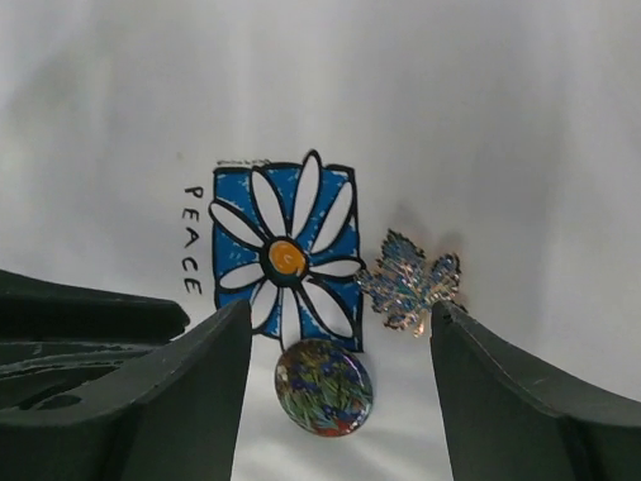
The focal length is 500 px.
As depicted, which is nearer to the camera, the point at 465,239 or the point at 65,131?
the point at 465,239

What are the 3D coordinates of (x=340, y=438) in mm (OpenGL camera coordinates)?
(8, -81, -199)

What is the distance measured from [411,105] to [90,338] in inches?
5.12

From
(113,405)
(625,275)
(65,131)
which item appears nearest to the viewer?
(113,405)

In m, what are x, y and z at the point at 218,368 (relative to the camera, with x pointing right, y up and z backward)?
(-0.023, -0.029, -0.110)

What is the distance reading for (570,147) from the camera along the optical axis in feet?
0.509

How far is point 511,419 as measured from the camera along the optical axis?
0.075 m

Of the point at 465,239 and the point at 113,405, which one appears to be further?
the point at 465,239

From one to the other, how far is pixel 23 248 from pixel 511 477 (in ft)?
0.935

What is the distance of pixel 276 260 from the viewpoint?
207 millimetres

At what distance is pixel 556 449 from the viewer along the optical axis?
0.192 ft

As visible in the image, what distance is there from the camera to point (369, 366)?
0.636 feet

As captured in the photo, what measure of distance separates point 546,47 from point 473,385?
116 mm

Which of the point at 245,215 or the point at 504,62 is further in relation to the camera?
the point at 245,215

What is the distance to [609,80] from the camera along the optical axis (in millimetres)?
148

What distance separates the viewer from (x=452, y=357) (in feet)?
0.379

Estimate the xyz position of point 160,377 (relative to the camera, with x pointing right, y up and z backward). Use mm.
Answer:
(-28, -24, -88)

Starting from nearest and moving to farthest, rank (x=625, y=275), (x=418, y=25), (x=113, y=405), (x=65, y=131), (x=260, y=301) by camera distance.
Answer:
(x=113, y=405) → (x=625, y=275) → (x=418, y=25) → (x=260, y=301) → (x=65, y=131)

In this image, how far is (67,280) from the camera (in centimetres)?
26.7

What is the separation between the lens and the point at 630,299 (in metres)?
0.150

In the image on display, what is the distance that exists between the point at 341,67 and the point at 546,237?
0.096 meters

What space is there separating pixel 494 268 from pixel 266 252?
92 mm

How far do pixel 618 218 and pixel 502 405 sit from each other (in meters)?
0.101
